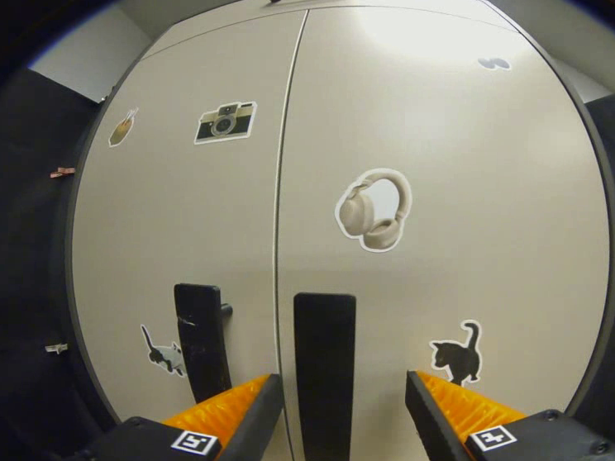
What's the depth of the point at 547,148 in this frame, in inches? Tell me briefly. The point at 547,148 is at a depth of 5.2in.
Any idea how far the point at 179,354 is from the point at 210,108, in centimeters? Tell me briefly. The point at 210,108 lies at a distance from the point at 179,354 of about 22.5cm.
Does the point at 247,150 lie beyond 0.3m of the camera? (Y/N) N
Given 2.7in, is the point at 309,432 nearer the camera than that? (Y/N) N
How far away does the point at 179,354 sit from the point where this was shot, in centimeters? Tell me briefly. The z-distance from the camera to the point at 179,354 is 17.0cm.
